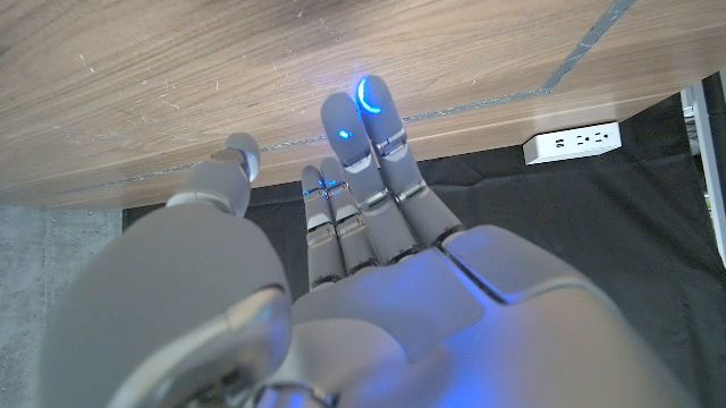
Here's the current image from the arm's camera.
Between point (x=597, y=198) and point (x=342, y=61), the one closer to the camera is point (x=342, y=61).
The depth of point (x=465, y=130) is 44.8 cm.
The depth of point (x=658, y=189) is 47.6 cm.
